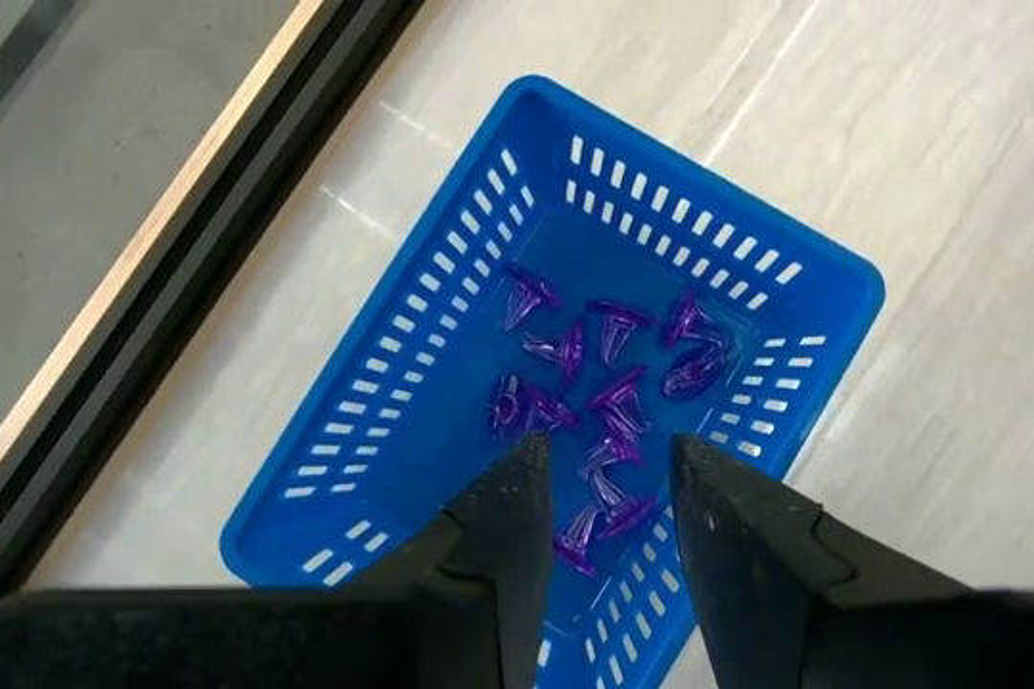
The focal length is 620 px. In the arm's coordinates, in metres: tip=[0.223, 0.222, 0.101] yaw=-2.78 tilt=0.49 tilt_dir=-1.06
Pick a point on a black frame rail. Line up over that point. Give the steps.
Black frame rail: at (4, 525)
Where the gripper would land: (613, 449)
Offset right in the image ≈ -0.206 m
Offset up in the image ≈ -0.026 m
Image right, in the arm's axes = (cos(yaw), sin(yaw)) = (cos(-2.78), sin(-2.78)) = (-0.935, -0.354)
Image up, in the arm's axes = (-sin(yaw), cos(yaw)) = (0.354, -0.935)
Move = offset right * image right + offset up * image up = -0.206 * (-0.935, -0.354) + (-0.026) * (0.354, -0.935) = (0.183, 0.097) m
New position = tip + move = (0.223, 0.222) + (0.183, 0.097) = (0.406, 0.319) m
Length of the move = sqrt(0.183^2 + 0.097^2) = 0.207 m
Already lined up (within 0.02 m)? 0.207 >= 0.02, so no
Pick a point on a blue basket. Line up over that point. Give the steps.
Blue basket: at (571, 200)
Where the gripper would land: (613, 449)
Offset right in the image ≈ -0.013 m
Offset up in the image ≈ 0.083 m
Image right, in the arm's axes = (cos(yaw), sin(yaw)) = (cos(-2.78), sin(-2.78)) = (-0.935, -0.354)
Image up, in the arm's axes = (-sin(yaw), cos(yaw)) = (0.354, -0.935)
Move = offset right * image right + offset up * image up = -0.013 * (-0.935, -0.354) + 0.083 * (0.354, -0.935) = (0.042, -0.073) m
New position = tip + move = (0.223, 0.222) + (0.042, -0.073) = (0.265, 0.149) m
Length of the move = sqrt(0.042^2 + (-0.073)^2) = 0.084 m
Already lined up (within 0.02 m)? 0.084 >= 0.02, so no
